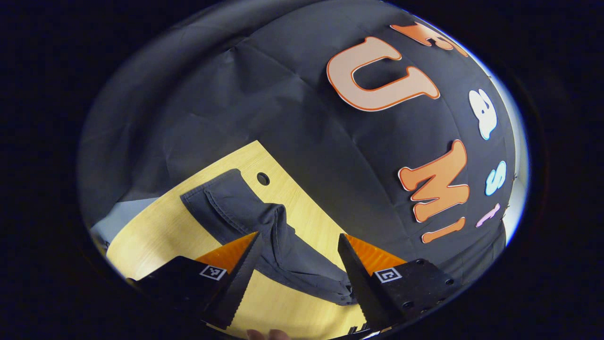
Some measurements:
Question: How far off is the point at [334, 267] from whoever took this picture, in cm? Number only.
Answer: 47.7

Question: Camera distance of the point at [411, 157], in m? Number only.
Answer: 0.410

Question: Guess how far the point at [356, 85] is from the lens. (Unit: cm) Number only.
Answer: 37.2

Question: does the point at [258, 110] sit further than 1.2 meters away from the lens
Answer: no

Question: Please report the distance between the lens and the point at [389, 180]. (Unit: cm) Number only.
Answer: 49.8

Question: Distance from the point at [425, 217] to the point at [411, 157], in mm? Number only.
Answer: 369

